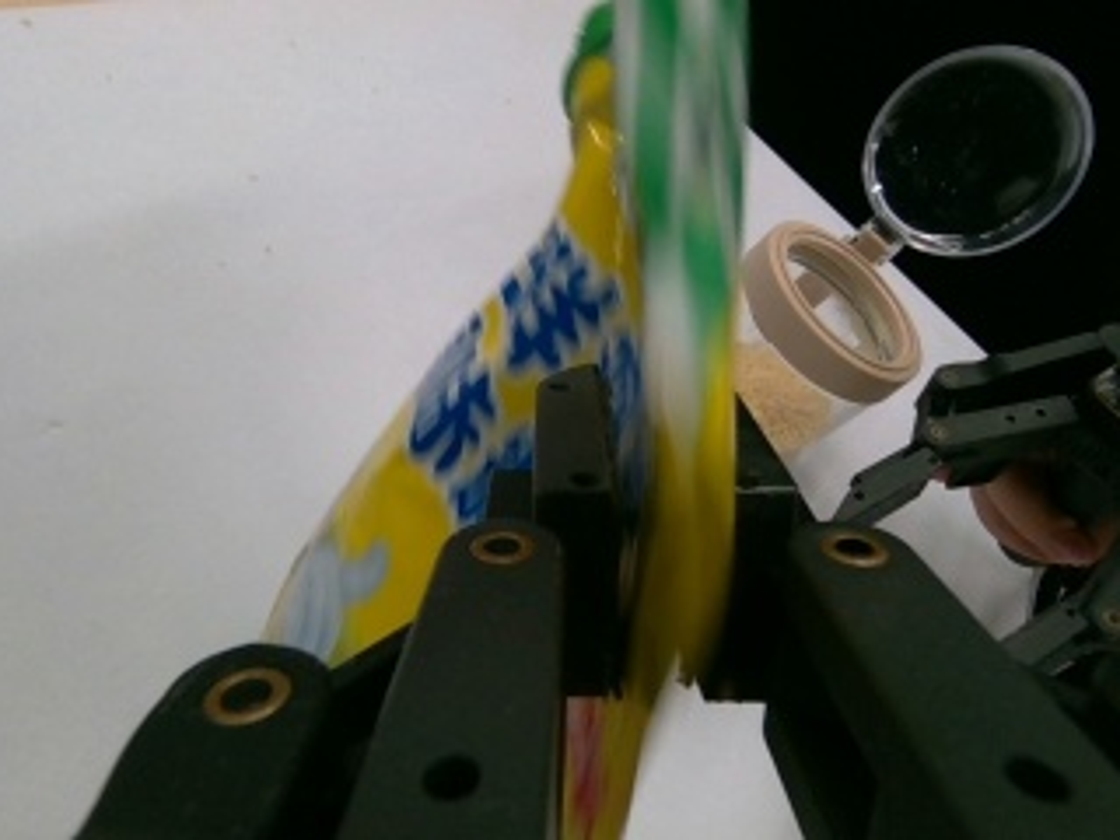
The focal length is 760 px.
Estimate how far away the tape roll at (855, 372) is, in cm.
28.3
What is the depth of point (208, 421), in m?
0.240
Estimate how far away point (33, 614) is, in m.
0.190
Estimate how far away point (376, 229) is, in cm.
32.2
